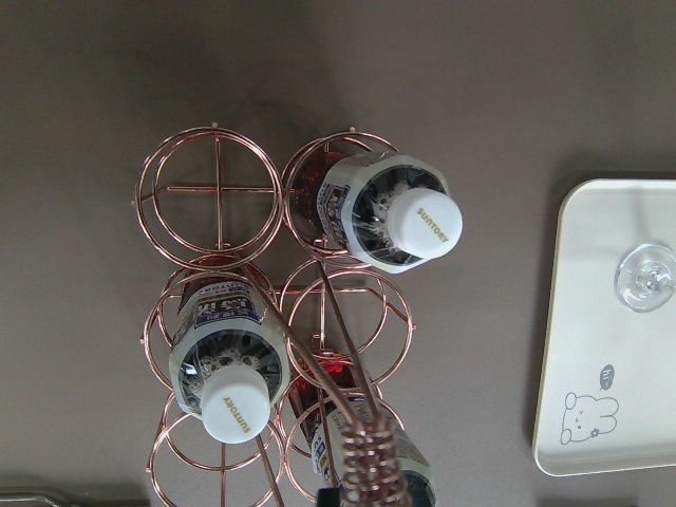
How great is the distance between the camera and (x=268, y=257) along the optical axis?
0.425m

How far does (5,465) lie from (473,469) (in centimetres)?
44.0

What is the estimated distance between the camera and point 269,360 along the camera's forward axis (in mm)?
253

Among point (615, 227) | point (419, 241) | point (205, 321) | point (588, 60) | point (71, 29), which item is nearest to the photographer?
point (419, 241)

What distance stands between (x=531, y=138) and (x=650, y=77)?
4.86 inches

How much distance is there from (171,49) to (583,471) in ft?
1.841

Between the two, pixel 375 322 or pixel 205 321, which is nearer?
pixel 205 321

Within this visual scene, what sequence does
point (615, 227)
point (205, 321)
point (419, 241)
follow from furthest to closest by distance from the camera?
point (615, 227) → point (205, 321) → point (419, 241)

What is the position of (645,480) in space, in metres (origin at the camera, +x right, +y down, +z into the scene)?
(0.340, 0.247, 0.539)

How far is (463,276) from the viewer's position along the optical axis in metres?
0.456

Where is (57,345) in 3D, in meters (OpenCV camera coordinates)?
(-0.238, 0.076, 0.416)

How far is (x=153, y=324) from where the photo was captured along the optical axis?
423 millimetres

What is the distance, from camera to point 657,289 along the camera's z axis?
0.484 m

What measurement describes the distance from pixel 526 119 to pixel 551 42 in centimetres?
6.7

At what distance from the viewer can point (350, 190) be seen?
0.258 meters

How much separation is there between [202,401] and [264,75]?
273mm

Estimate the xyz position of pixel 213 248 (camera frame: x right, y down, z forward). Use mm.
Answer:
(-106, -7, 417)

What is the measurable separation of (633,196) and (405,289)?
23.3cm

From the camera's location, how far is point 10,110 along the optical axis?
0.373 metres

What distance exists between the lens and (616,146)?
45.1 cm

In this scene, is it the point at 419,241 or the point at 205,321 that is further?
the point at 205,321

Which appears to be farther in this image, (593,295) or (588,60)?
(593,295)

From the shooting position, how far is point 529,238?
0.458m
